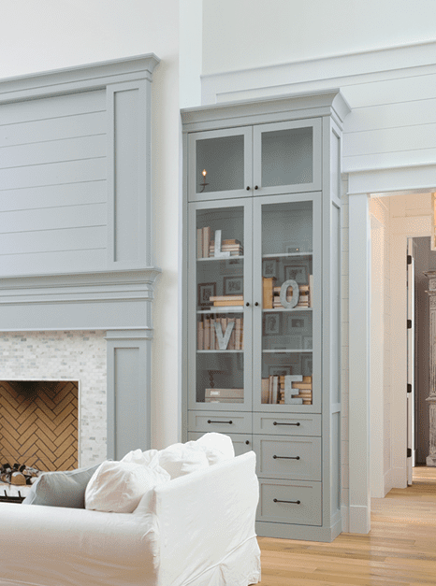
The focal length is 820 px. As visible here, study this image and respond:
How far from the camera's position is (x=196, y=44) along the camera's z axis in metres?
6.15

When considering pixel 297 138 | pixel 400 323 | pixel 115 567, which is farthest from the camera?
pixel 400 323

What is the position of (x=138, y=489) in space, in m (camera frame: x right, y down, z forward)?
(-0.33, 0.81, 3.51)

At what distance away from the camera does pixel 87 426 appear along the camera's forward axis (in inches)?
238

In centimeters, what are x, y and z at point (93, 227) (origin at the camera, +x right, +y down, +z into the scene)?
(-92, -48, 605)

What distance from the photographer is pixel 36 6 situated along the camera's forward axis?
6.36m

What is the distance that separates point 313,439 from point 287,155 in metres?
1.93

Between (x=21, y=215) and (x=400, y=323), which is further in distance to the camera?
(x=400, y=323)

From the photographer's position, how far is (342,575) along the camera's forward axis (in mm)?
4695

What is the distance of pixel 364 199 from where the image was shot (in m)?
5.75

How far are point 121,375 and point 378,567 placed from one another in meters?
2.16

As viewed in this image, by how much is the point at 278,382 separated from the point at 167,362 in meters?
0.79

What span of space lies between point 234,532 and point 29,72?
3.93 m

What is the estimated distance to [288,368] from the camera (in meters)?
5.64

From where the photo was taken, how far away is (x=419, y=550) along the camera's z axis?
17.4ft

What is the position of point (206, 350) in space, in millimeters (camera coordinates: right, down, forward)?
(-82, 406, 5879)

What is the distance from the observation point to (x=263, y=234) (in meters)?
5.73

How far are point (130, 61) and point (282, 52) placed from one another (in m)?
1.12

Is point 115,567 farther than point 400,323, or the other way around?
point 400,323

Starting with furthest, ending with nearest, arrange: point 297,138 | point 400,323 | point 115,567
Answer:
1. point 400,323
2. point 297,138
3. point 115,567

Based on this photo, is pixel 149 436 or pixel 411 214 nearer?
pixel 149 436

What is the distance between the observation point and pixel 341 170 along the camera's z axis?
5806 millimetres

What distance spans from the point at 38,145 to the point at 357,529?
362 centimetres
